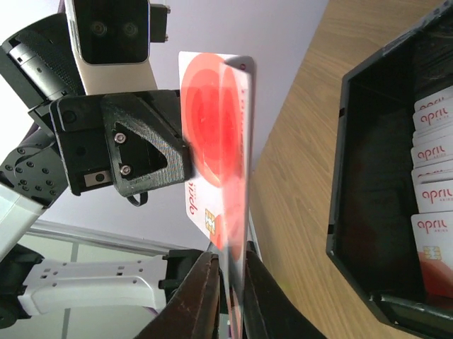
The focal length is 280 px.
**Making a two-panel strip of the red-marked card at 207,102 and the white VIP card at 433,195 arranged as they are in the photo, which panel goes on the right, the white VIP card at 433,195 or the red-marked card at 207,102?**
The white VIP card

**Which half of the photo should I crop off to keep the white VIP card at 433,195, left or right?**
Left

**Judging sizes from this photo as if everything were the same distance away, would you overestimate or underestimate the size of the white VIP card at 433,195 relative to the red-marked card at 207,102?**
Underestimate

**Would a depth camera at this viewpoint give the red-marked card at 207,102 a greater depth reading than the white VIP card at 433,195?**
No

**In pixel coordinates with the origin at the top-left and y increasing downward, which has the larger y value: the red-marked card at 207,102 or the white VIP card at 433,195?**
The white VIP card

